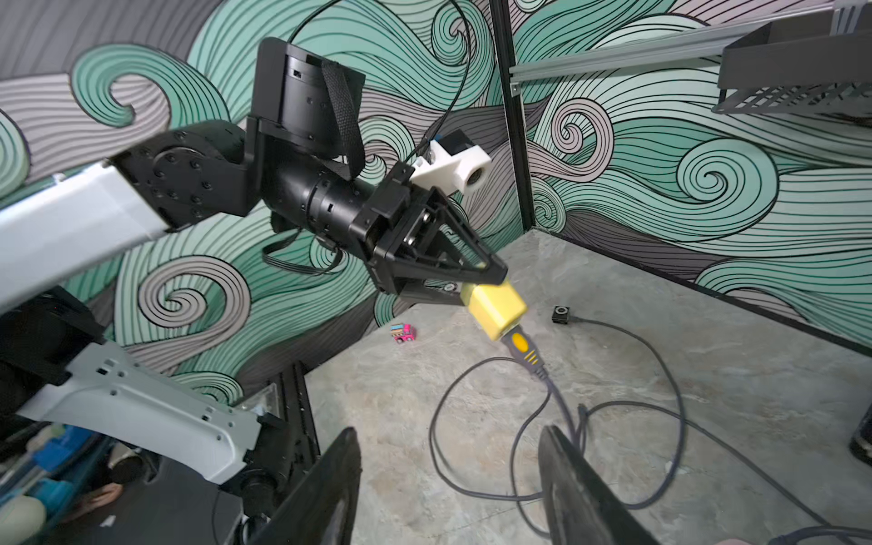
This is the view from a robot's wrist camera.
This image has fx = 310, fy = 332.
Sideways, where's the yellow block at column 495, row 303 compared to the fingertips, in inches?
1.3 inches to the right
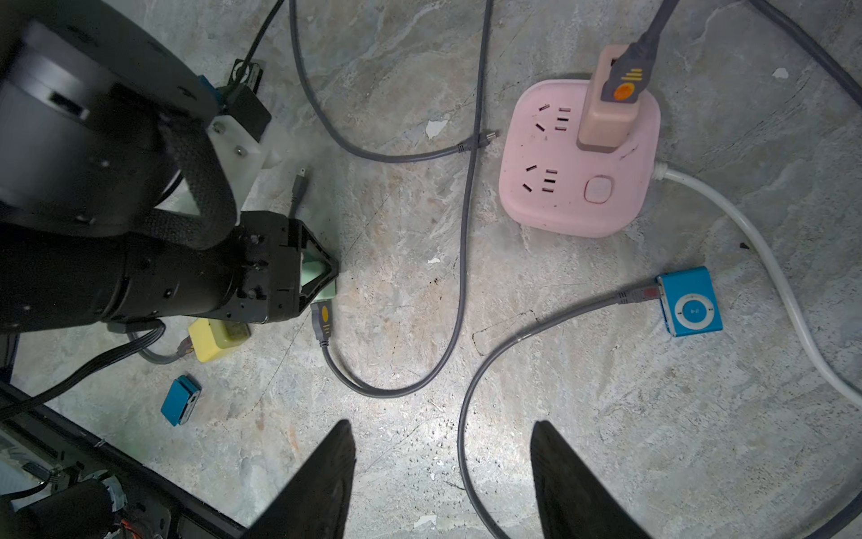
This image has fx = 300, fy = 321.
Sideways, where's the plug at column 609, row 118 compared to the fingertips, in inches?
3.8 inches to the right
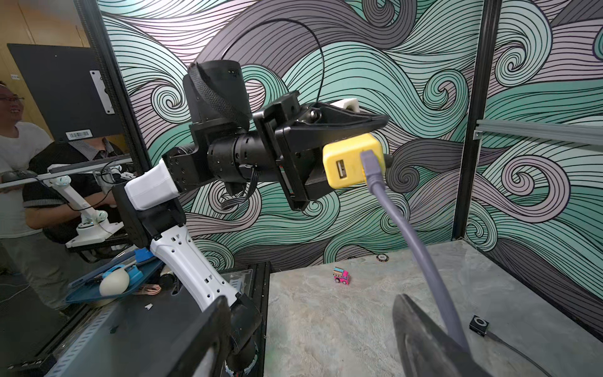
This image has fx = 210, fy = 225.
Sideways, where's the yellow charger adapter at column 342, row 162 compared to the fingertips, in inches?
0.9 inches to the right
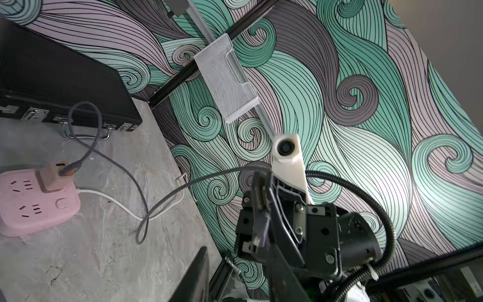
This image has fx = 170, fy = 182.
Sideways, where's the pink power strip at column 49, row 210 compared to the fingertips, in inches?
12.8 inches to the left
